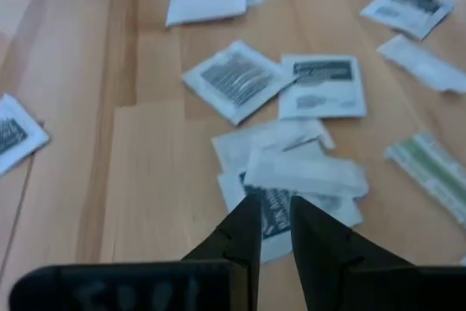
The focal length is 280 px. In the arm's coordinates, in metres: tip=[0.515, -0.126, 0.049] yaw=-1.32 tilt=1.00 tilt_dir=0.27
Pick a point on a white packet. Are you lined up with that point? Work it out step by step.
White packet: at (270, 212)
Spot straight below the gripper: (276, 230)
Gap right in the picture: about -0.002 m
Gap up in the picture: about 0.009 m
Picture right, in the arm's axes = (cos(yaw), sin(yaw)) = (cos(-1.32), sin(-1.32)) = (0.248, -0.969)
Picture up, in the arm's axes = (-sin(yaw), cos(yaw)) = (0.969, 0.248)
Move = gap right * picture right + gap up * picture up = -0.002 * (0.248, -0.969) + 0.009 * (0.969, 0.248) = (0.008, 0.004) m
Target = tip + move = (0.515, -0.126) + (0.008, 0.004) = (0.523, -0.122) m
Length of the move = sqrt(0.008^2 + 0.004^2) = 0.009 m
Lined up (within 0.02 m)? 0.009 < 0.02, so yes
